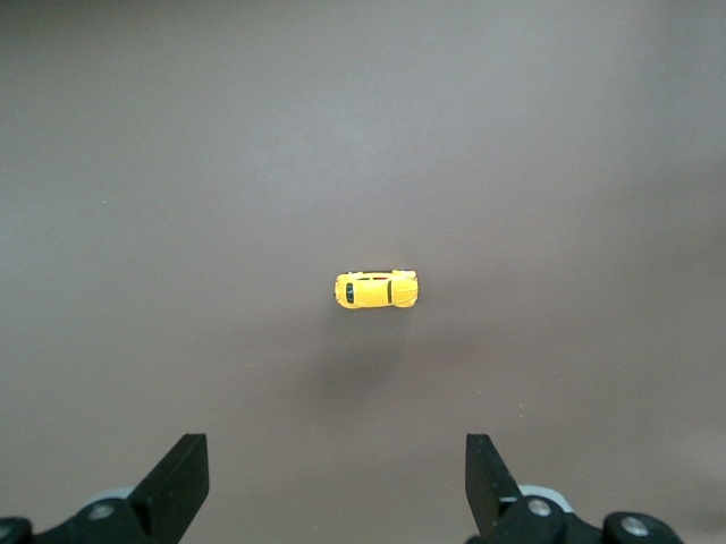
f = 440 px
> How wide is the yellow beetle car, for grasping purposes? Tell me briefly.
Somewhere near 4.3 cm.
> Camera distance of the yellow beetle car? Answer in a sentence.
Its depth is about 54.5 cm.
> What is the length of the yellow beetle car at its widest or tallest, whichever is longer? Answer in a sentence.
My estimate is 10.4 cm.
